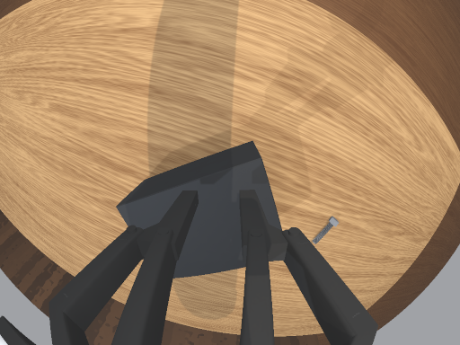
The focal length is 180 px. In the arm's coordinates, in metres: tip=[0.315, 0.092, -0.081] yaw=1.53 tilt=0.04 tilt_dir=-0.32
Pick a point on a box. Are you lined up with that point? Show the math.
Box: at (214, 208)
Spot straight below the gripper: (220, 187)
Error right in the picture: about -0.005 m
Error up in the picture: about -0.017 m
Picture right, in the arm's axes = (cos(yaw), sin(yaw)) = (cos(1.53), sin(1.53)) = (0.041, 0.999)
Picture up, in the arm's axes = (-sin(yaw), cos(yaw)) = (-0.999, 0.041)
Move = error right * picture right + error up * picture up = -0.005 * (0.041, 0.999) + (-0.017) * (-0.999, 0.041) = (0.017, -0.006) m
New position = tip + move = (0.315, 0.092) + (0.017, -0.006) = (0.332, 0.086) m
Distance to move = sqrt(0.017^2 + (-0.006)^2) = 0.018 m
Lined up (within 0.02 m)? 0.018 < 0.02, so yes
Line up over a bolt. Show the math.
Bolt: at (325, 229)
Spot straight below the gripper: (220, 187)
Error right in the picture: about 0.128 m
Error up in the picture: about -0.090 m
Picture right, in the arm's axes = (cos(yaw), sin(yaw)) = (cos(1.53), sin(1.53)) = (0.041, 0.999)
Picture up, in the arm's axes = (-sin(yaw), cos(yaw)) = (-0.999, 0.041)
Move = error right * picture right + error up * picture up = 0.128 * (0.041, 0.999) + (-0.090) * (-0.999, 0.041) = (0.095, 0.124) m
New position = tip + move = (0.315, 0.092) + (0.095, 0.124) = (0.410, 0.216) m
Distance to move = sqrt(0.095^2 + 0.124^2) = 0.156 m
Lined up to begin with (within 0.02 m)? 0.156 >= 0.02, so no
